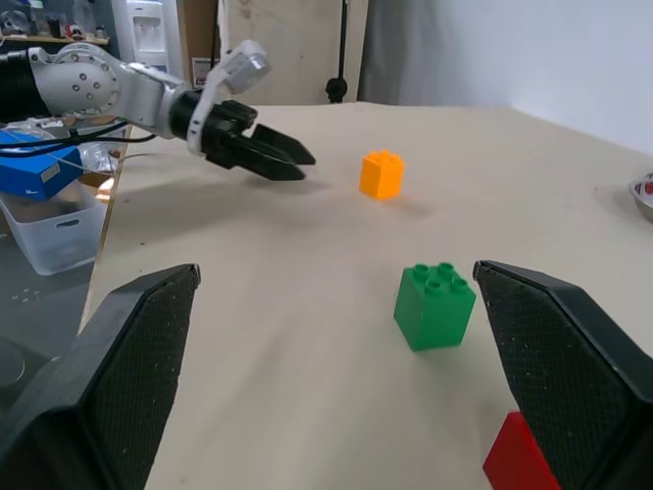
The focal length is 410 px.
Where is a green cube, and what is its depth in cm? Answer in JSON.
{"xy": [436, 304], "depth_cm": 21.4}
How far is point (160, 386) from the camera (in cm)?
7.7
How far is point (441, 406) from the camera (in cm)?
19.5
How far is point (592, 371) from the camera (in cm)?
6.2
